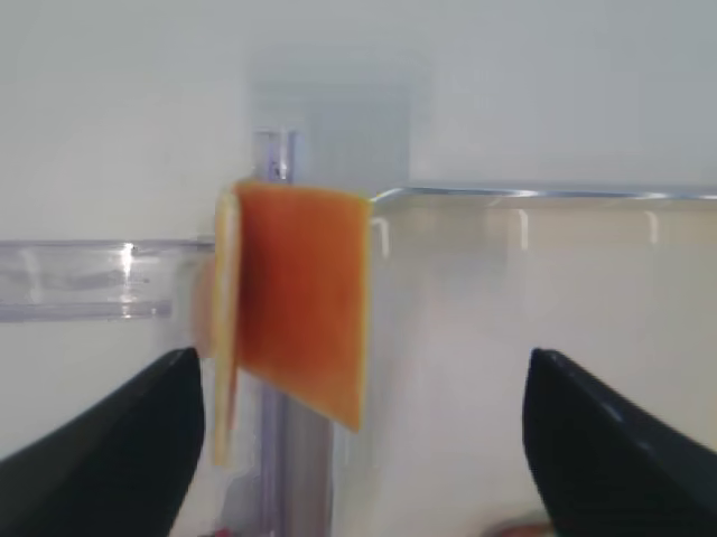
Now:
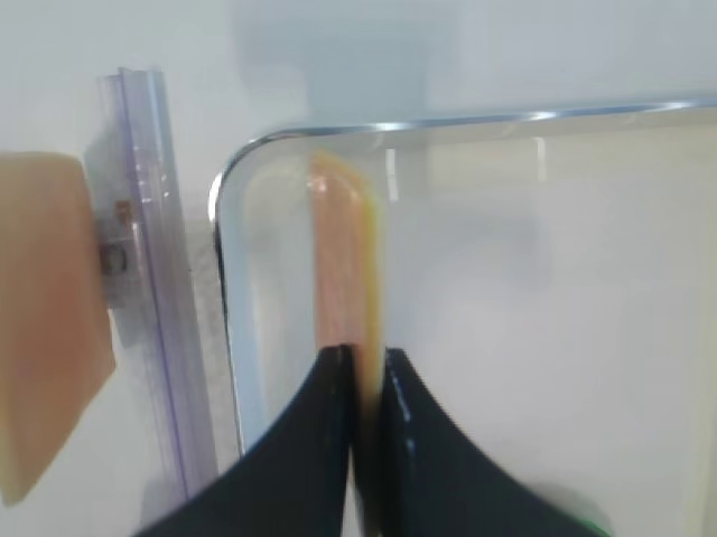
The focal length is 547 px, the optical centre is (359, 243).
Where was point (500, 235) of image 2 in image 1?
[550, 286]
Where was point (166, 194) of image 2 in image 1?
hidden
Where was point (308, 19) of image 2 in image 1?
[419, 100]
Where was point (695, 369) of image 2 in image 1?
[700, 415]
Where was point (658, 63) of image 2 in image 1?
[686, 158]
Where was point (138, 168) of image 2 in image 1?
hidden
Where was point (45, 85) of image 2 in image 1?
[208, 133]
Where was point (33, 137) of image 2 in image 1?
[191, 173]
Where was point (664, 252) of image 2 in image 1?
[681, 312]
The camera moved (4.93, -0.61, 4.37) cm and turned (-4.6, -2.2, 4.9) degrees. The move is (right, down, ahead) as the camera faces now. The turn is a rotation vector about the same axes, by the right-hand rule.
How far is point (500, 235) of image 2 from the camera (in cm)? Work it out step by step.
Match in image 1: (550, 286)
Lens distortion: small
Without the rotation = (550, 286) rotated by (4.6, 2.2, -4.9) degrees = (575, 225)
Disparity in x = 575 − 500 = 75 px
Pixels from centre = 575 − 359 = 216 px
Depth = (focal length × move right − pixels from centre × move ahead) ÷ disparity = (547 × 4.93 − 216 × 4.37) ÷ 75 = (2696.71 − 943.92) ÷ 75 = 1752.79 ÷ 75 = 23.4 cm
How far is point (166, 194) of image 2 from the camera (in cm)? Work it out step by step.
Match in image 1: hidden, so can't triangulate
Estimated depth ≈ 21.2 cm
